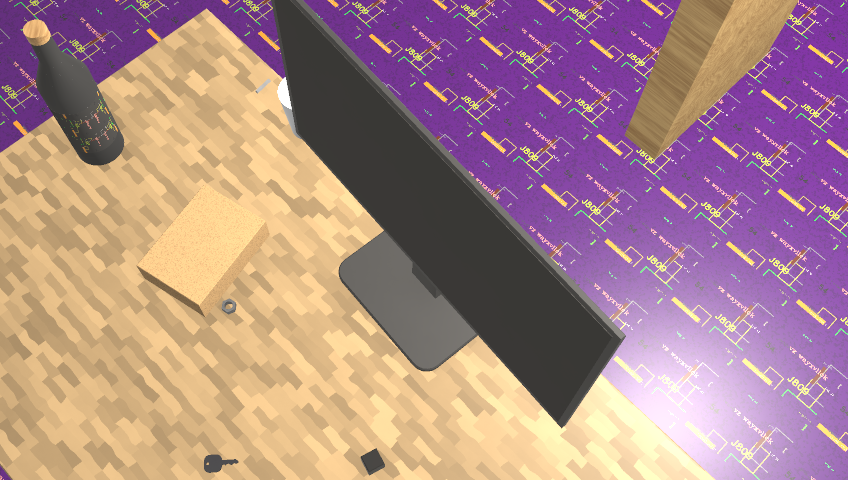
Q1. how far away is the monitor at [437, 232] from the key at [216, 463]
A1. 0.46 metres.

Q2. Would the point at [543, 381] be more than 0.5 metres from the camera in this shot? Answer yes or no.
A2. Yes.

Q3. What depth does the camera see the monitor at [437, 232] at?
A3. 1.17 metres.

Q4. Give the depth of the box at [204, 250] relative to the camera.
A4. 1.38 metres.

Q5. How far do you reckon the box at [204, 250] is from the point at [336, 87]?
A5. 0.38 metres.

